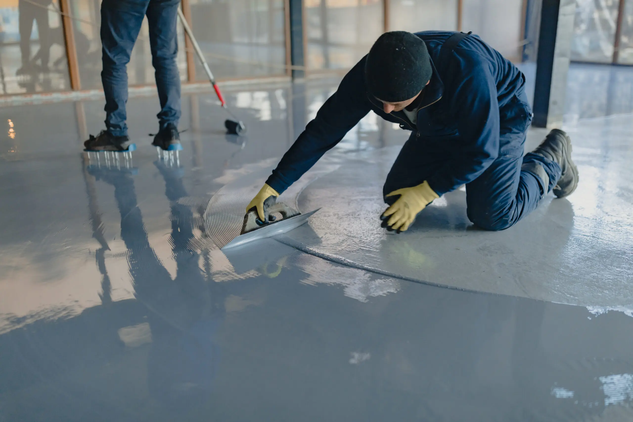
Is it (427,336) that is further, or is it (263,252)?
(263,252)

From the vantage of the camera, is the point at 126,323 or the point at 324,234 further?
the point at 324,234

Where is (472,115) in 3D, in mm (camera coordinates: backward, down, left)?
(-1596, -280, -456)

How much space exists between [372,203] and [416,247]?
1.55 ft

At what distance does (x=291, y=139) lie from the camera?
138 inches

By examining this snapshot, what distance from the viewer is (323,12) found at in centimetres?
700

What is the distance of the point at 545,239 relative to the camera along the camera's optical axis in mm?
1846

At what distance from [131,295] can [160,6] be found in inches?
74.8

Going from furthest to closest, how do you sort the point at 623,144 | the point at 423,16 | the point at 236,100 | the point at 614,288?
1. the point at 423,16
2. the point at 236,100
3. the point at 623,144
4. the point at 614,288

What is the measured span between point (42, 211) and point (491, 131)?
1694 millimetres

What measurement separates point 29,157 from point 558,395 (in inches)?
115

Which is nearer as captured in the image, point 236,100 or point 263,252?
point 263,252

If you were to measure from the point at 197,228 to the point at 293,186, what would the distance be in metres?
0.62

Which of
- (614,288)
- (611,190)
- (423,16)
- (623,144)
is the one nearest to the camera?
(614,288)

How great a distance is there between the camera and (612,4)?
805 centimetres

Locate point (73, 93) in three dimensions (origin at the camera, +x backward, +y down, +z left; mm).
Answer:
(-5590, -1205, 2483)

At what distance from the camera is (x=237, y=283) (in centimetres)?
157

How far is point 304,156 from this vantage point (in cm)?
182

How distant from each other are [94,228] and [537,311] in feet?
4.89

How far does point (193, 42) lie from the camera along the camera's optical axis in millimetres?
3492

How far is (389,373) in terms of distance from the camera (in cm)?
115

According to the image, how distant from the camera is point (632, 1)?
312 inches

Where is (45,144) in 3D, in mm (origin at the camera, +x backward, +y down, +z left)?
(-3355, -410, 1663)
